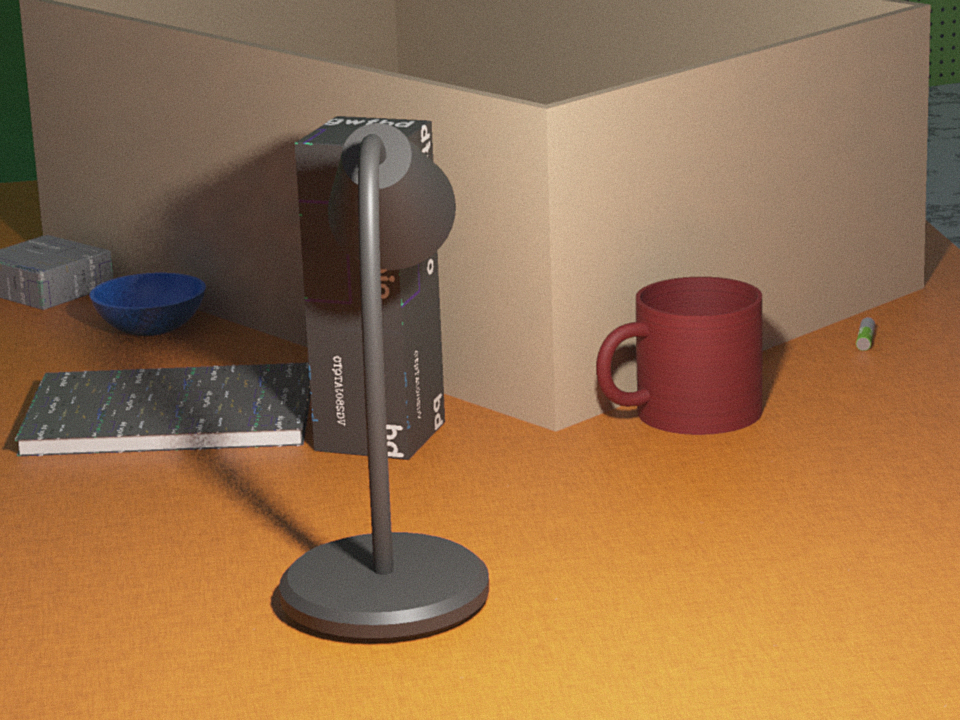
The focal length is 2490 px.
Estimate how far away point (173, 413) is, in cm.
167.9
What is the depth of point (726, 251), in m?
1.736
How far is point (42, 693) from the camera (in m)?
1.323
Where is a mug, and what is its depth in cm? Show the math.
Pixel: (692, 356)
Endpoints: (597, 355), (762, 355)
Apparent span = 762 - 597 = 165 px
Physical span ~ 11.1 cm
Distance = focal length * physical span / apparent span = 2490 * 11.1 / 165 = 167.5 cm
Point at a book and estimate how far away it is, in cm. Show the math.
Pixel: (167, 410)
Endpoints: (26, 414), (309, 403)
Apparent span = sqrt((309 - 26)**2 + (414 - 403)**2) = 283 px
Physical span ~ 19.2 cm
Distance = focal length * physical span / apparent span = 2490 * 19.2 / 283 = 168.9 cm
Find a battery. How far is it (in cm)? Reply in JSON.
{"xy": [865, 334], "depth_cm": 178.2}
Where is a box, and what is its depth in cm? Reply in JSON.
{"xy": [51, 271], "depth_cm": 193.7}
